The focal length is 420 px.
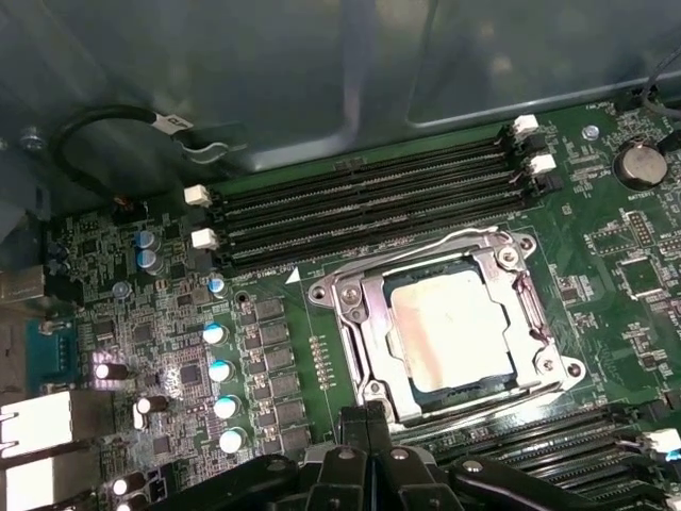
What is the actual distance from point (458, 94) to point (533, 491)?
0.495 feet

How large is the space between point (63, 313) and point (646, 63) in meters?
0.279

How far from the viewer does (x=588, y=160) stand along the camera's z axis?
20.0cm

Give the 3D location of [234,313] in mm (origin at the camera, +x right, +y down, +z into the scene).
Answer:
(-43, 22, 177)

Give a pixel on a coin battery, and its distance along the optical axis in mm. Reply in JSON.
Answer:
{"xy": [642, 163], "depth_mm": 192}

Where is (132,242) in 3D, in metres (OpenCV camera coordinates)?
(-0.091, -0.008, 0.187)

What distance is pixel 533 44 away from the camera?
0.161 metres

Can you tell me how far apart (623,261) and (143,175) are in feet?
0.696

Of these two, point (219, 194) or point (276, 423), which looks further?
point (219, 194)

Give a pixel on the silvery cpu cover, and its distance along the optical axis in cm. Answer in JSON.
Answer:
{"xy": [367, 335], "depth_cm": 17.0}

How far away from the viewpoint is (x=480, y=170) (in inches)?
7.59

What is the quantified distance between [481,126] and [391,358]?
0.121 m

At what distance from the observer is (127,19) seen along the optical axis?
0.115m

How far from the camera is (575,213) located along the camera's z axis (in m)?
0.192

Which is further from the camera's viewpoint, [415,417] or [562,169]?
[562,169]

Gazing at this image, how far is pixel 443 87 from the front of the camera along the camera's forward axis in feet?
0.571

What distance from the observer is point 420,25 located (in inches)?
5.48

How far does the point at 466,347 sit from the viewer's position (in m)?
0.166

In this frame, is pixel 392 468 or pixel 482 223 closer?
pixel 392 468
